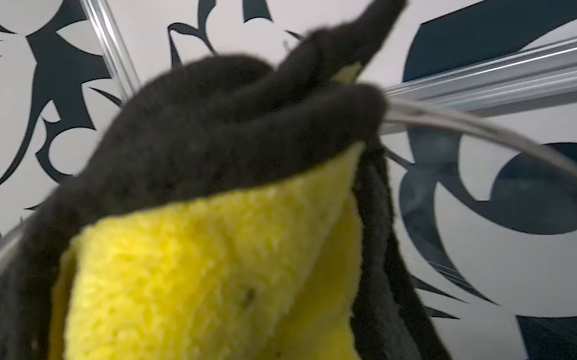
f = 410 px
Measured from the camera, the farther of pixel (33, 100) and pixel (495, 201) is pixel (33, 100).
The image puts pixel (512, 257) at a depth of 476 millimetres.
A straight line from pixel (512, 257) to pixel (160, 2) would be 520 millimetres long.
